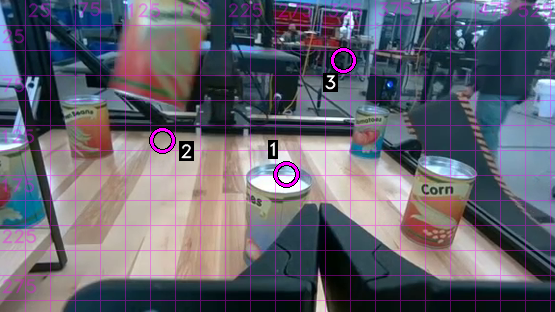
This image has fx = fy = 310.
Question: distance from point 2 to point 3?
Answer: 171.6 in

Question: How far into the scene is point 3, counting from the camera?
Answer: 182.2 in

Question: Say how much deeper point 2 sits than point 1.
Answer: 13.3 in

